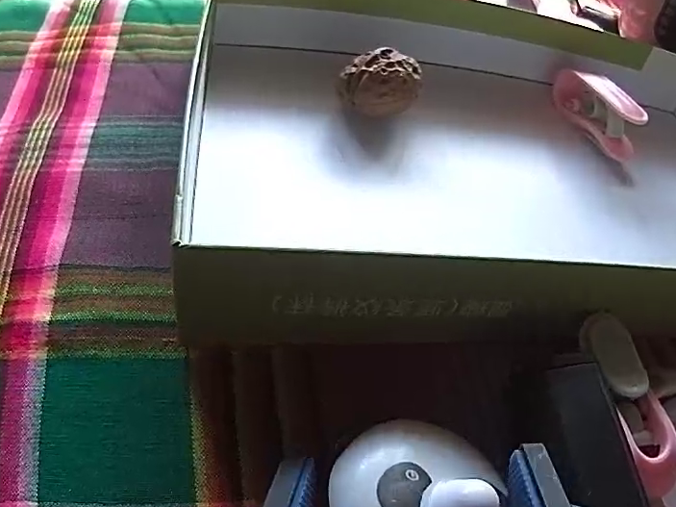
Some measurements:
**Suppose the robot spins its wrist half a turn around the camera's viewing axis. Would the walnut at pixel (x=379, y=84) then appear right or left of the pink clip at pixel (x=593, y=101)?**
right

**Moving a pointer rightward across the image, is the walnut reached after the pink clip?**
no

